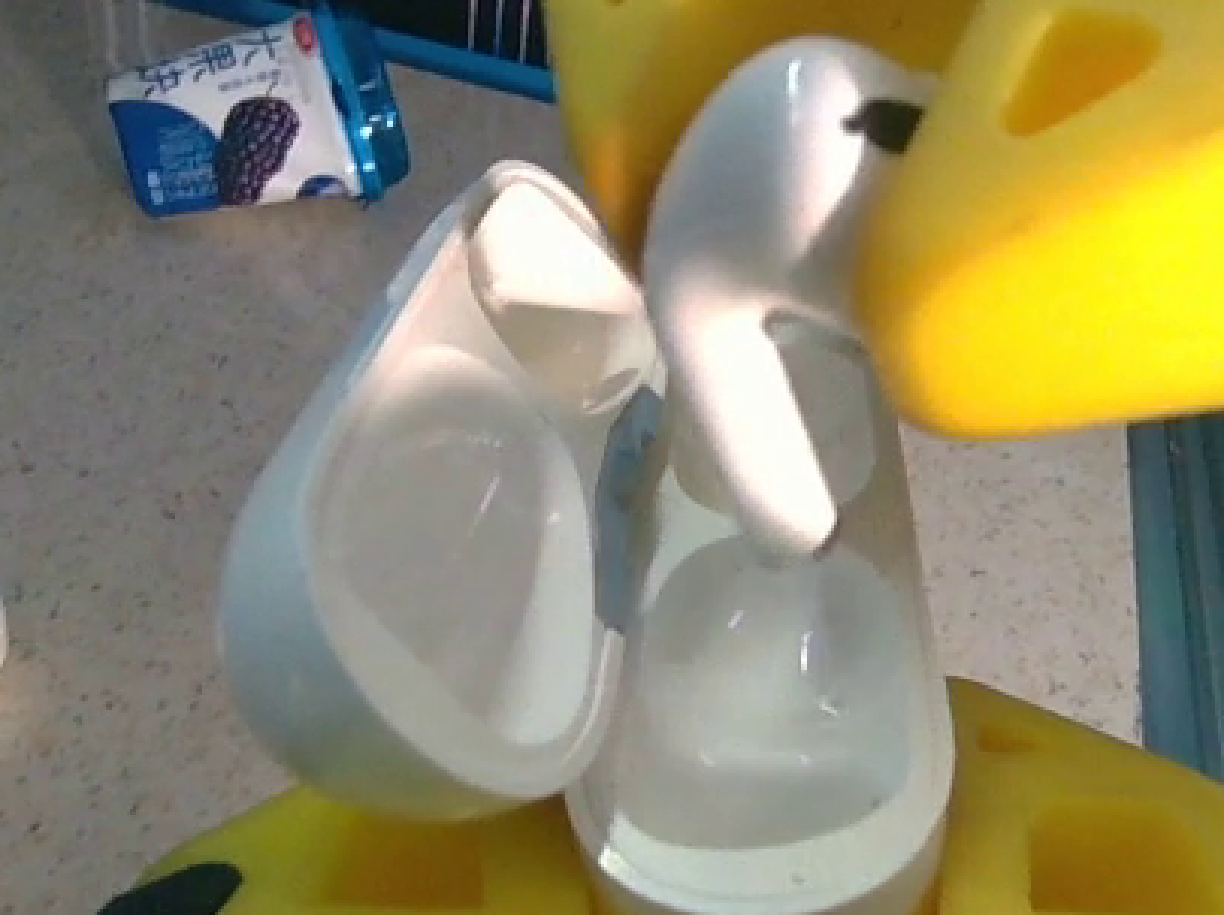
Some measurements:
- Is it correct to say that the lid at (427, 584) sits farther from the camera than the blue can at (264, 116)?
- no
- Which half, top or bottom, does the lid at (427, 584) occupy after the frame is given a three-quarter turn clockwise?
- bottom
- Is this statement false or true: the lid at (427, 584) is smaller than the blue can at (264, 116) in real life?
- true
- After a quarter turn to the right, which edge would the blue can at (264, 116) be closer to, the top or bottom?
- top
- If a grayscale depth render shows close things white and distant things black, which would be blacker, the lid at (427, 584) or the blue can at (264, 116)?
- the blue can
